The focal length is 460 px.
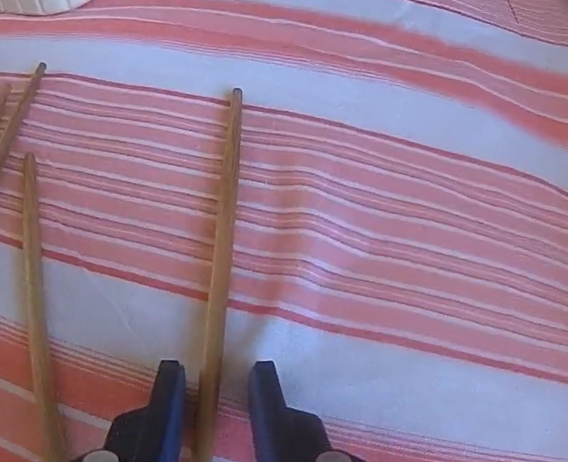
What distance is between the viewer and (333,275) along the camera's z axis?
0.14 metres

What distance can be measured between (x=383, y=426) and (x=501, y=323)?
0.05 metres

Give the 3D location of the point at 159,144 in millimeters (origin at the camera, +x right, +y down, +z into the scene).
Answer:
(-46, -33, 164)

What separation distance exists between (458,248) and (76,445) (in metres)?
0.14

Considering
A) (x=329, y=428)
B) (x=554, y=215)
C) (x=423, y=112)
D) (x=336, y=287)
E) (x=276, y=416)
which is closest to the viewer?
(x=276, y=416)

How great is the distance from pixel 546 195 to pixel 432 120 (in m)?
0.06

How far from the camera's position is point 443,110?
0.18 metres

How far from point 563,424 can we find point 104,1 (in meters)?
0.28

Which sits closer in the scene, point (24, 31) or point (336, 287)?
point (336, 287)

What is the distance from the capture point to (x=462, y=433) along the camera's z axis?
4.73 inches

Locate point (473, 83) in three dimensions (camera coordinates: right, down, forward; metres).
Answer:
(0.091, -0.069, 0.196)

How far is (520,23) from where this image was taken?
22.9 centimetres

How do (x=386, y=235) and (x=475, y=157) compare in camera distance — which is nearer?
(x=386, y=235)

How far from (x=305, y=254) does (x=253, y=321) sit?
0.03 m

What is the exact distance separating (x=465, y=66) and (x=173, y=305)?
0.17 m

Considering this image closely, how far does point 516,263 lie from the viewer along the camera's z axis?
0.15 metres

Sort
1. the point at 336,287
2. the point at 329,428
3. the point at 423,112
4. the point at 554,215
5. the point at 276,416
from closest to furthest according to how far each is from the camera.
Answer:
the point at 276,416
the point at 329,428
the point at 336,287
the point at 554,215
the point at 423,112

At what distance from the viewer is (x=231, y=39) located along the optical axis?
0.651 ft

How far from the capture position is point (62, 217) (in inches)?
5.71

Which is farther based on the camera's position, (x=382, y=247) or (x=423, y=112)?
(x=423, y=112)

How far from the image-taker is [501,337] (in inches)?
5.35

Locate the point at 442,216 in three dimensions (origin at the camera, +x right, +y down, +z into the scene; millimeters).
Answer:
(57, -5, 158)

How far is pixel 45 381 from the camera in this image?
0.380 ft
